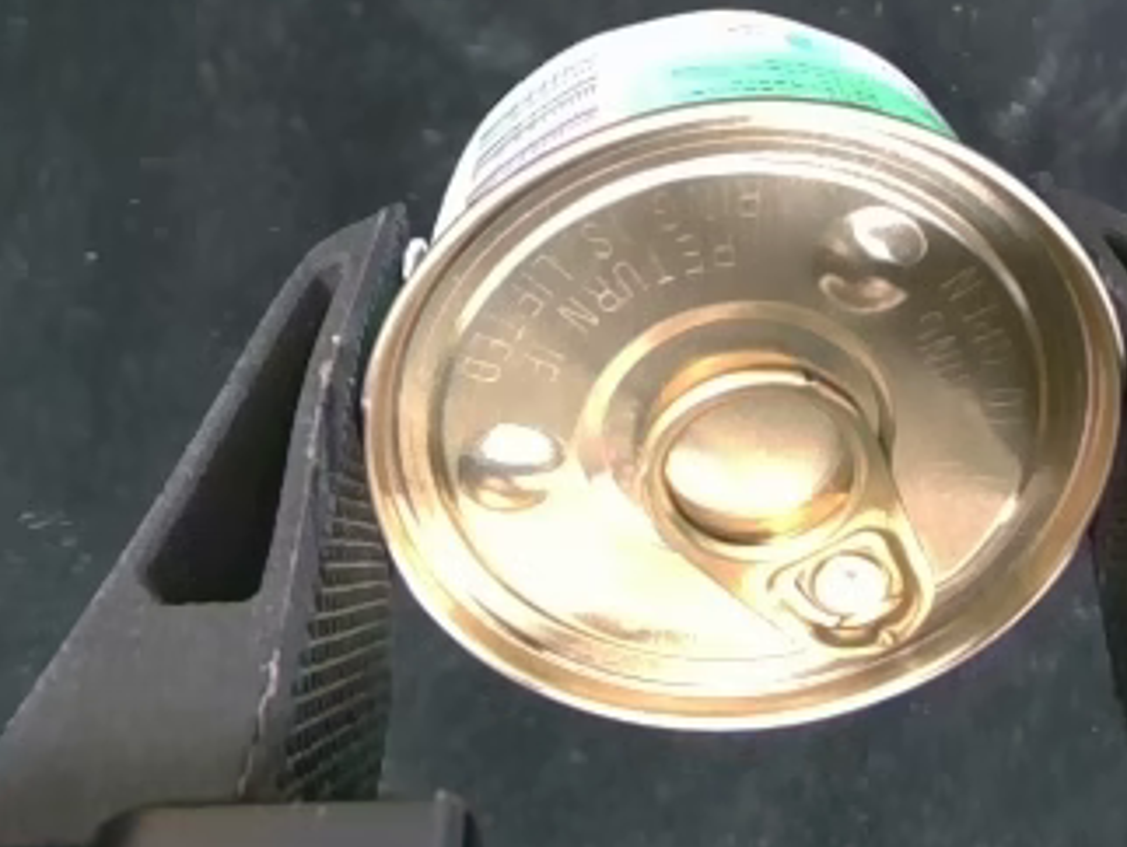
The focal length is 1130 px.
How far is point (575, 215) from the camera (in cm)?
8.9
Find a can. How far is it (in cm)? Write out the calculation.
Position in the image: (750, 358)
Endpoints: (433, 241), (1074, 549)
Size in pixels = √((1074 − 433)² + (549 − 241)²) = 711 px
True size ≈ 6.2 cm
Distance from the camera = focal length × true size / size in pixels = 1130 × 6.2 / 711 = 9.9 cm
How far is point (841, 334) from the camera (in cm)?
9.3
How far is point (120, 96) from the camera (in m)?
0.13
